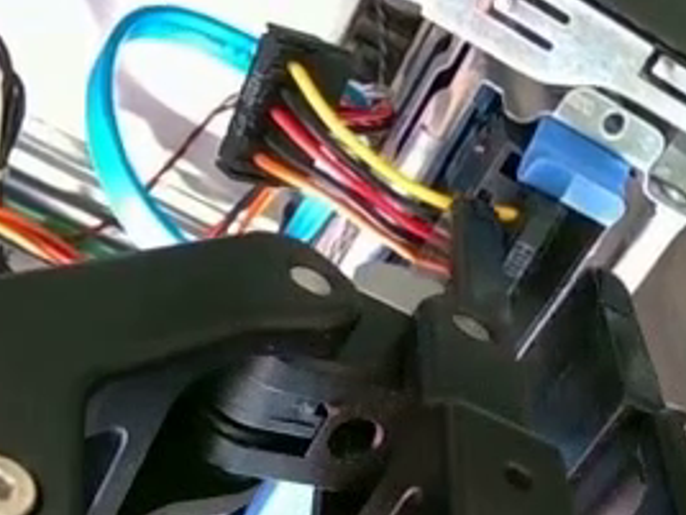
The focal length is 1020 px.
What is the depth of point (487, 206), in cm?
15.7
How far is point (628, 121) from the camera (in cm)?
15.0
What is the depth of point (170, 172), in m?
0.32
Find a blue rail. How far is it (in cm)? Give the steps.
Location: (561, 170)
Edges: (526, 144), (623, 196)
Size in the image = √((623 − 526)² + (196 − 144)²) = 110 px
Real size ≈ 1.7 cm
Distance = focal length × real size / size in the image = 1020 × 1.7 / 110 = 15.8 cm
